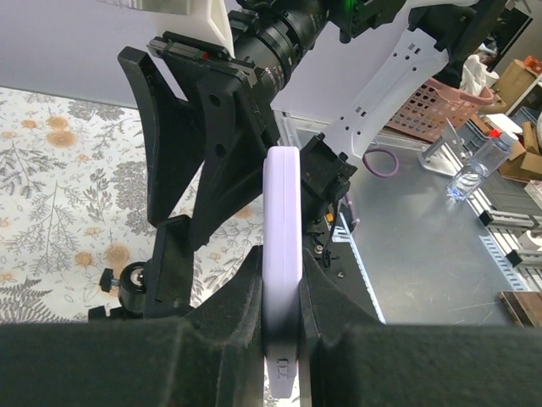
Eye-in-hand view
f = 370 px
Prompt: farther from camera: the point at [167, 221] than the point at [54, 108]?
Response: No.

Prompt: need distance the point at [54, 108] to the point at [126, 142]
(in cm) Leave out the unit.
Response: 13.5

Prompt: Which has the larger distance to the camera, the point at [489, 303] or the point at [353, 118]?
Response: point at [489, 303]

Prompt: Checking: how far is the point at [498, 307] from the point at [353, 118] (cm)? Leave out the unit.
Response: 45.0

Prompt: what is distance between the point at [269, 181] and the point at [167, 221]
(in cm) Leave out the unit.
Response: 15.5

Prompt: Which is farther out, the point at [269, 181] or the point at [126, 142]?
Response: point at [126, 142]

Prompt: Looking at this photo, what's the depth of the point at [498, 307] (cm)? Leave out the unit.
Response: 63.9

